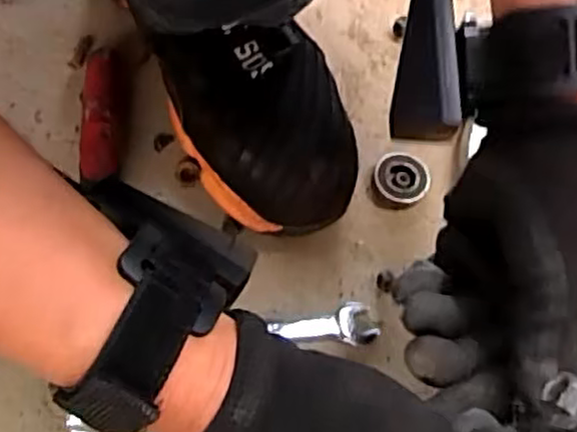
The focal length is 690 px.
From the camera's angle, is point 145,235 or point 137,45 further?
point 137,45

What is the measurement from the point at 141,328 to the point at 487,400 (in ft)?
0.63

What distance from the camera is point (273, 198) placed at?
395 mm

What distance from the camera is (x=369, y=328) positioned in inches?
16.84

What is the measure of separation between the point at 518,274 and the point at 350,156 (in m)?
0.14

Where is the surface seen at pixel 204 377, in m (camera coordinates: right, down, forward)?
(-0.025, 0.046, 0.200)

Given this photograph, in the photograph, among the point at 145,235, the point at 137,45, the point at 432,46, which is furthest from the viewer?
the point at 137,45

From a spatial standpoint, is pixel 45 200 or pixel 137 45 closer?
pixel 45 200

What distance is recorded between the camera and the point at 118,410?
18.8cm

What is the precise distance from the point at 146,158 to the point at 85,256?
263mm

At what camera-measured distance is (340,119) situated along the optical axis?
0.42 m

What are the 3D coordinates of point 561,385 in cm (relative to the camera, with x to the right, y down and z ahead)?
(7.2, 4.6, 21.1)

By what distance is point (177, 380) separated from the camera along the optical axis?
19.7cm

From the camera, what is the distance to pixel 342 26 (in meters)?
0.51

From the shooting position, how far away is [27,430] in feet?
1.23

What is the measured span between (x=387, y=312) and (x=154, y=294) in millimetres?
258

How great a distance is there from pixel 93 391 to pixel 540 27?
22.3cm

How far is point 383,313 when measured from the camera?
1.430 feet

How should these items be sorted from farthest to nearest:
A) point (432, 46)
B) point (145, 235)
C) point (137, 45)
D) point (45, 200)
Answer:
point (137, 45), point (432, 46), point (145, 235), point (45, 200)

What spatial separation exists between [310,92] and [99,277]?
249 mm

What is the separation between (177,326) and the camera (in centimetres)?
20.1

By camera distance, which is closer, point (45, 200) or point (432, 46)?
point (45, 200)

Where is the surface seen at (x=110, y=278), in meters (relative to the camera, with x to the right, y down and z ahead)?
(-0.052, 0.018, 0.196)
